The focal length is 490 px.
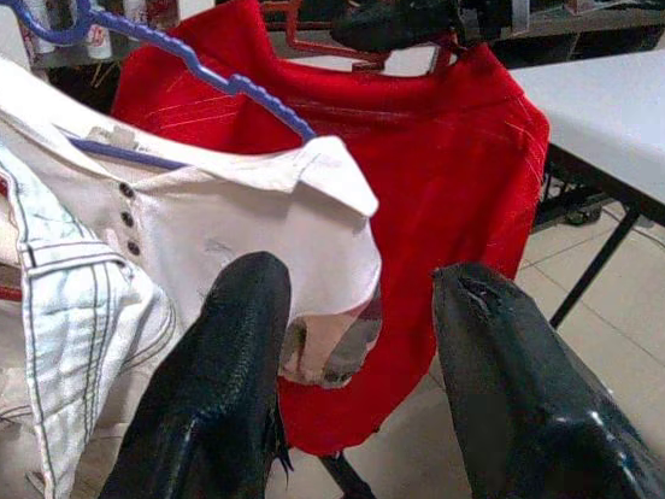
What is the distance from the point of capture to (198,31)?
0.353 metres

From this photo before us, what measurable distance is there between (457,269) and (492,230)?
364mm

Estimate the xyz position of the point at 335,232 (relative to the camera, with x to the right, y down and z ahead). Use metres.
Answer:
(0.002, -0.011, 0.313)

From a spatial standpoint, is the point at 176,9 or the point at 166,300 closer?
the point at 166,300

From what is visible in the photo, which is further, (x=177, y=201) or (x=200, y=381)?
(x=177, y=201)

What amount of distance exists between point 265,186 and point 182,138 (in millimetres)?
155

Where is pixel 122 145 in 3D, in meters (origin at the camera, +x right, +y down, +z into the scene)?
(-0.129, -0.064, 0.296)

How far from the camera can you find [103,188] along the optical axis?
30.0 centimetres

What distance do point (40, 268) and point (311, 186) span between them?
0.145 m

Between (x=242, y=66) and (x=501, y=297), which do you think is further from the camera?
(x=242, y=66)

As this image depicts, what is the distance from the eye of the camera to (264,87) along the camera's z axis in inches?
13.99

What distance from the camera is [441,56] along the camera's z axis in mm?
344

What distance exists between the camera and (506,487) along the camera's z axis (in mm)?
66

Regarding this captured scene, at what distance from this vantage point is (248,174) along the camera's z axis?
0.274 m

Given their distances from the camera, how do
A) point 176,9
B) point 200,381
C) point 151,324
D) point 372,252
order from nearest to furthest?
point 200,381 → point 151,324 → point 372,252 → point 176,9

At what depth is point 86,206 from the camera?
0.997 ft

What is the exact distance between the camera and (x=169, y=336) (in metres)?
0.262

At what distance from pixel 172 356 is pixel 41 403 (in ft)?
0.455

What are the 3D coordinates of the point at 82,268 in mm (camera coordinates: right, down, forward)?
(-96, 7, 185)

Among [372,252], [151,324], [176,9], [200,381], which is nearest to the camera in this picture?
[200,381]

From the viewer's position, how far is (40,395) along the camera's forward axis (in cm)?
17.3

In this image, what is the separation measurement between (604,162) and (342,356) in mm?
373

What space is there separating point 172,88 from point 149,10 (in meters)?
0.687
